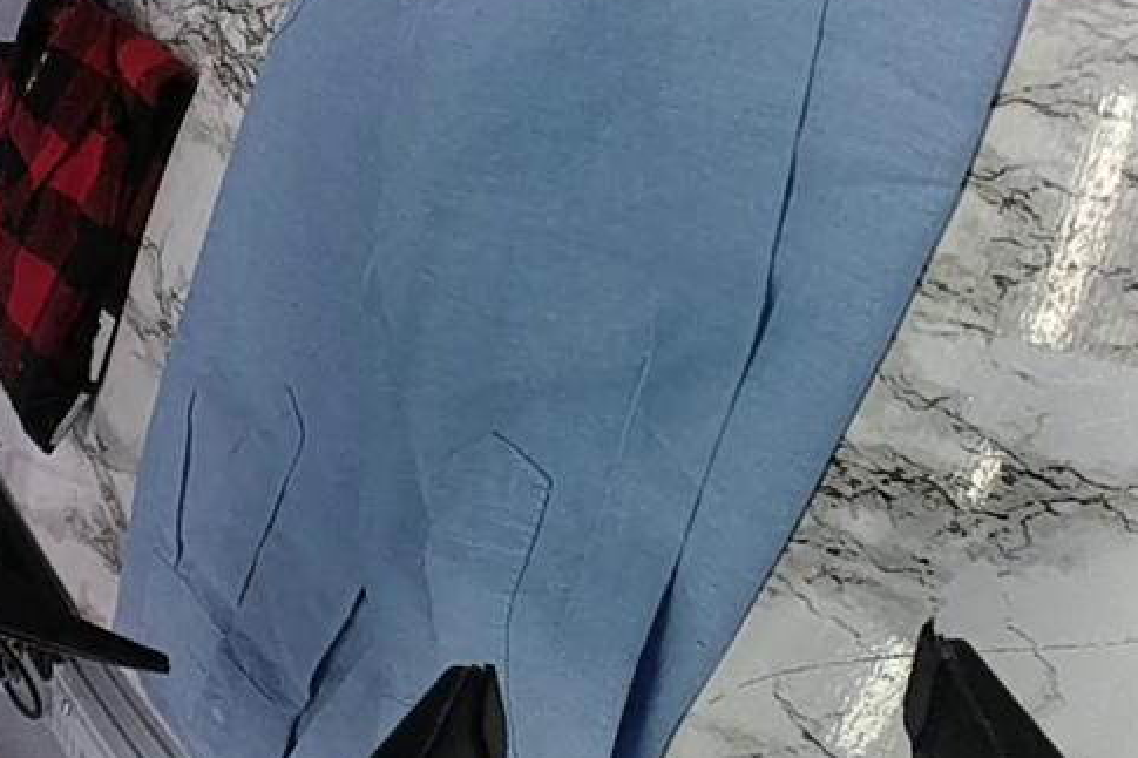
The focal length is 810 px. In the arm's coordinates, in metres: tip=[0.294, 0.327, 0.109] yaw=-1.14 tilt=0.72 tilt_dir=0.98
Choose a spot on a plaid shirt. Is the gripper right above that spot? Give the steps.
Plaid shirt: at (90, 97)
Where the gripper would land: (853, 569)
Gap right in the image: about -0.353 m
Gap up in the image: about 0.187 m
Image right, in the arm's axes = (cos(yaw), sin(yaw)) = (cos(-1.14), sin(-1.14)) = (0.418, -0.909)
Image up, in the arm's axes = (-sin(yaw), cos(yaw)) = (0.909, 0.418)
Move = gap right * image right + gap up * image up = -0.353 * (0.418, -0.909) + 0.187 * (0.909, 0.418) = (0.022, 0.399) m
New position = tip + move = (0.294, 0.327) + (0.022, 0.399) = (0.316, 0.726) m
Length of the move = sqrt(0.022^2 + 0.399^2) = 0.400 m
Lined up (within 0.02 m)? 0.400 >= 0.02, so no
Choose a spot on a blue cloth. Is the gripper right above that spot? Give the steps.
Blue cloth: at (615, 120)
Where the gripper would land: (853, 569)
Gap right in the image: about -0.057 m
Gap up in the image: about 0.114 m
Image right, in the arm's axes = (cos(yaw), sin(yaw)) = (cos(-1.14), sin(-1.14)) = (0.418, -0.909)
Image up, in the arm's axes = (-sin(yaw), cos(yaw)) = (0.909, 0.418)
Move = gap right * image right + gap up * image up = -0.057 * (0.418, -0.909) + 0.114 * (0.909, 0.418) = (0.080, 0.099) m
New position = tip + move = (0.294, 0.327) + (0.080, 0.099) = (0.374, 0.426) m
Length of the move = sqrt(0.080^2 + 0.099^2) = 0.127 m
Lined up (within 0.02 m)? 0.127 >= 0.02, so no
